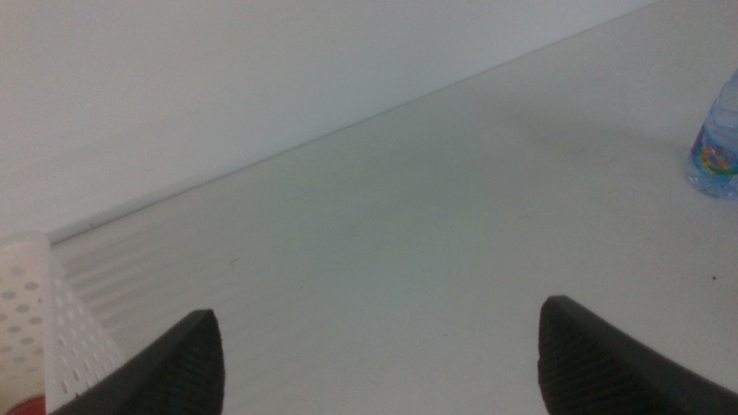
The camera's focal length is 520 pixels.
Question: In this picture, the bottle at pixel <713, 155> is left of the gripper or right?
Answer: That's right.

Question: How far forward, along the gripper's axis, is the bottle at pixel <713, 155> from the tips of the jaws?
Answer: That'd be 33.7 centimeters.

